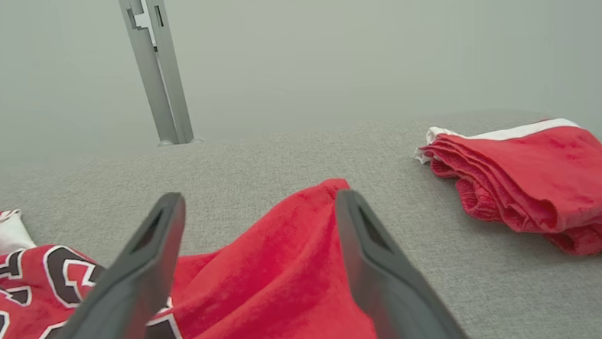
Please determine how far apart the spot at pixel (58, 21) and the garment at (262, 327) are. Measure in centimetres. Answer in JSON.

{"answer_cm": 71}

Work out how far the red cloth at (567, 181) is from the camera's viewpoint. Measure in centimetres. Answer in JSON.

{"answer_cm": 25}

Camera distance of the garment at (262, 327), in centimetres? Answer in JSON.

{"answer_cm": 19}

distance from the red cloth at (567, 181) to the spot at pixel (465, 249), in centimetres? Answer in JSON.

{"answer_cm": 7}

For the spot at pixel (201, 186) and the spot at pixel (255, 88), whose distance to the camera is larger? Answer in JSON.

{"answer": "spot at pixel (255, 88)"}

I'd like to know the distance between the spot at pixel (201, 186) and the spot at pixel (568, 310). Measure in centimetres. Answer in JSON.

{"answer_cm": 28}

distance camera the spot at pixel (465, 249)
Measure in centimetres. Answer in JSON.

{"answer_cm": 27}

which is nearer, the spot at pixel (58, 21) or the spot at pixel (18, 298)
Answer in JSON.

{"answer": "spot at pixel (18, 298)"}

